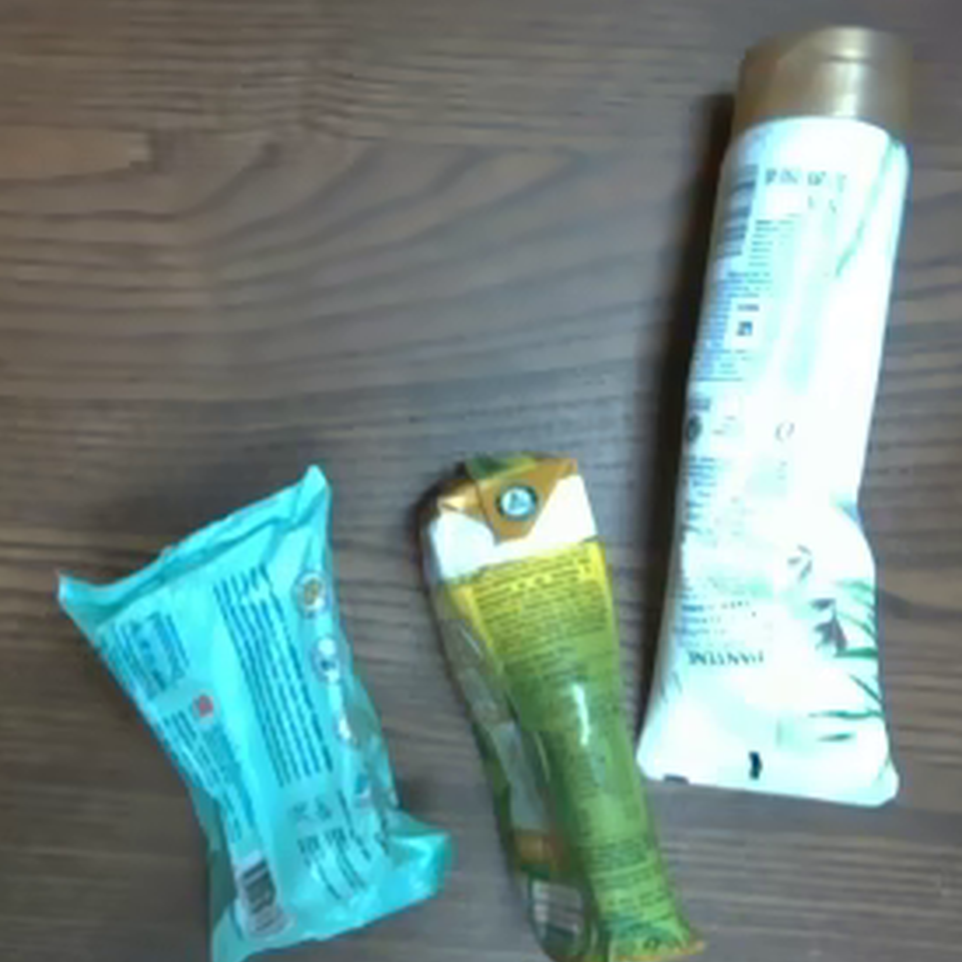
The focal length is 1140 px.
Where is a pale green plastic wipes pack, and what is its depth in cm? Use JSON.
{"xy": [218, 634], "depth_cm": 31.6}
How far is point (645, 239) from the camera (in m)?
0.34
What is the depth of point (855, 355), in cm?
30.6
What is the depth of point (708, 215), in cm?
34.5
